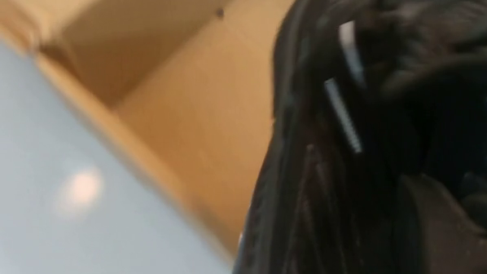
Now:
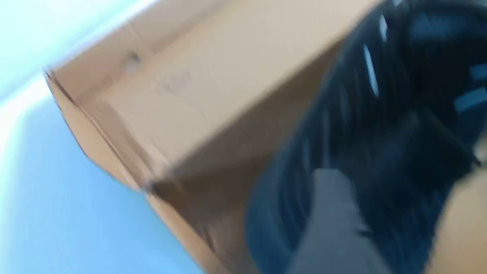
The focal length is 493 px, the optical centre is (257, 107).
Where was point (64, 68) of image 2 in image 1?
out of view
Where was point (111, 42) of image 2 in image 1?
out of view
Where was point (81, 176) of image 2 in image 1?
out of view
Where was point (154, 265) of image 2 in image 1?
[44, 140]
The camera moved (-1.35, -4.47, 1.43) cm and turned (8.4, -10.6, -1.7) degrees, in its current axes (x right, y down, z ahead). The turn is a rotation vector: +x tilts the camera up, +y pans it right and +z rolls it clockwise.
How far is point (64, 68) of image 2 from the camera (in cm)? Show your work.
Match in image 1: out of view, so can't triangulate
Depth by eye ≈ 43.8 cm
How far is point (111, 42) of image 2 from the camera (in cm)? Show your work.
Match in image 1: out of view, so can't triangulate
Depth by eye ≈ 45.4 cm
